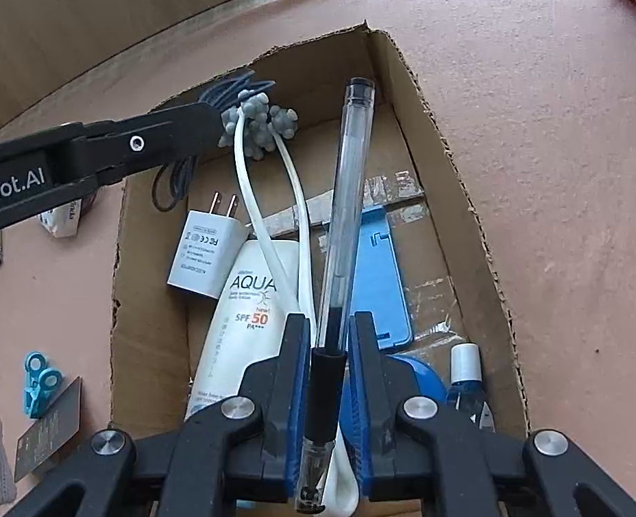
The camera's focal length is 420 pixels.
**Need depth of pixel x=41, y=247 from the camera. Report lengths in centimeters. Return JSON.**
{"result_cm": 33.8}

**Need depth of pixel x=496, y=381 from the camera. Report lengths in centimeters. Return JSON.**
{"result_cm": 15.4}

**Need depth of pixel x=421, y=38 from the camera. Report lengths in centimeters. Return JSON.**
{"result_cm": 29.0}

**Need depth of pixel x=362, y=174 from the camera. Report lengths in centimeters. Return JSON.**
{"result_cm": 12.2}

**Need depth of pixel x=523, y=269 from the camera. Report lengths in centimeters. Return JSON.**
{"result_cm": 20.4}

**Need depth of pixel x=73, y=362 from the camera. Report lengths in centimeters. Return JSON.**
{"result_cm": 27.3}

